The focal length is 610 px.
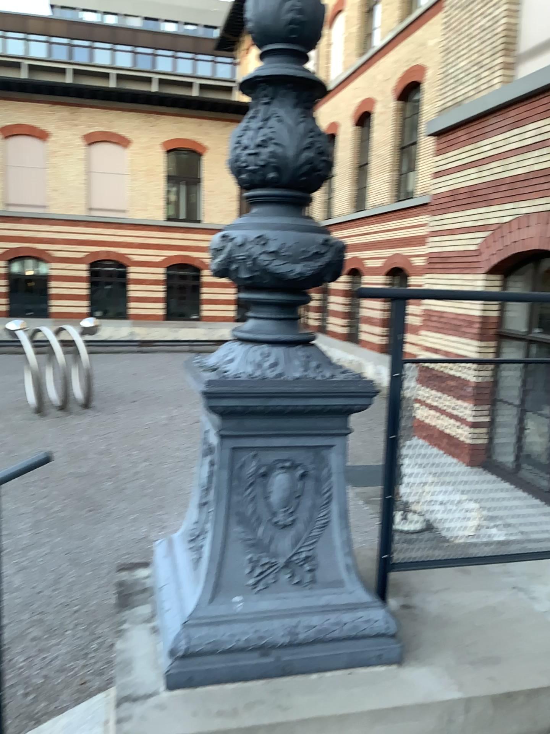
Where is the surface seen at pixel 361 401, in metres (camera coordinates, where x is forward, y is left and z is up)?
(1.61, -0.23, -0.11)

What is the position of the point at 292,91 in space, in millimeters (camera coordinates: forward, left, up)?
(1568, -47, 688)

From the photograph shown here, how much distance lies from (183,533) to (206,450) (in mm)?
255

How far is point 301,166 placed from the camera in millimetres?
1552

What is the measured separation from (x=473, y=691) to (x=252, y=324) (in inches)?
44.3

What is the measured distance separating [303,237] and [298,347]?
1.00 ft

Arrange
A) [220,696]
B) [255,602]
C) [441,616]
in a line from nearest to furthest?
[220,696] → [255,602] → [441,616]

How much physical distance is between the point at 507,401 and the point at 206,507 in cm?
103

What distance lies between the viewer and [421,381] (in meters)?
1.89

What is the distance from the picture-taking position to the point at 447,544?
78.5 inches

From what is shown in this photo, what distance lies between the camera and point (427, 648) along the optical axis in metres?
1.72

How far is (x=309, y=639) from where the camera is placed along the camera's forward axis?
1579mm

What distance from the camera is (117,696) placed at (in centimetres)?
152

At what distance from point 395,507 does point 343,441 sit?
381 mm

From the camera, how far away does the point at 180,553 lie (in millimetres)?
1681

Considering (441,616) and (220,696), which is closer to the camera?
(220,696)

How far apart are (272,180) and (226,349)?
1.51 ft

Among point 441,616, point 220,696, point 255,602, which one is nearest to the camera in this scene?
point 220,696

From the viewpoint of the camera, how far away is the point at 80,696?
6.59 feet

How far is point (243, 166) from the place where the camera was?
1.61m

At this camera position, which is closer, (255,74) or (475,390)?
(255,74)

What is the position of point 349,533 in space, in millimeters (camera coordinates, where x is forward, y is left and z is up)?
(1935, -241, -554)
